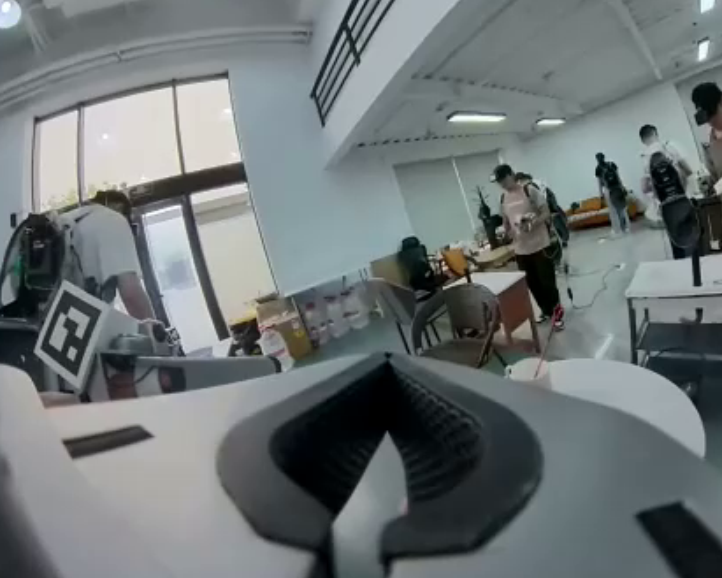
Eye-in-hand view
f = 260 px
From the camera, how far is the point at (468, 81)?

Maybe 246.4 cm.

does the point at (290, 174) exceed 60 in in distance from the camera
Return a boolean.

True

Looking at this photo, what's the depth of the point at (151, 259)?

It's roughly 344.0 cm from the lens.

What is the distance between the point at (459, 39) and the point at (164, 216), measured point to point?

Just about 443.6 cm.

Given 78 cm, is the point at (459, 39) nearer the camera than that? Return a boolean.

False

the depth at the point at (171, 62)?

Its depth is about 270.7 cm.

